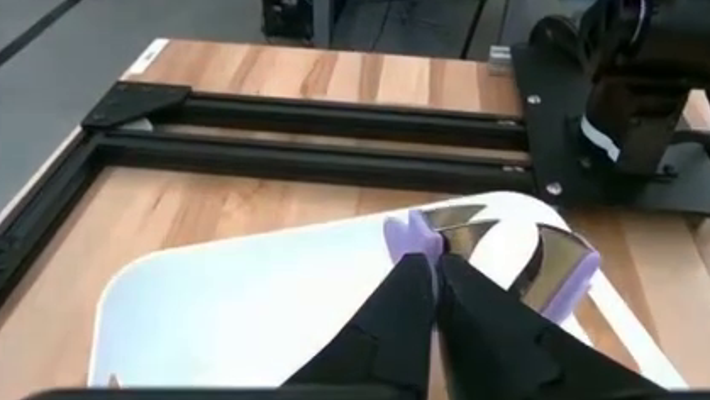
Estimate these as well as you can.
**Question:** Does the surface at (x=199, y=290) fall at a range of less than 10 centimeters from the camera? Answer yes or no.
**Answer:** No

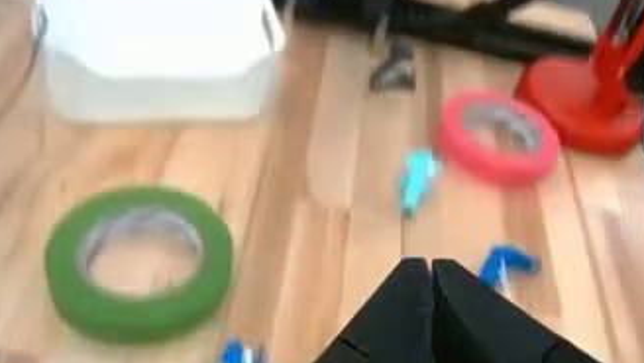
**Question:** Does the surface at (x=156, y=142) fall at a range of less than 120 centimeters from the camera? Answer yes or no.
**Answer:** Yes

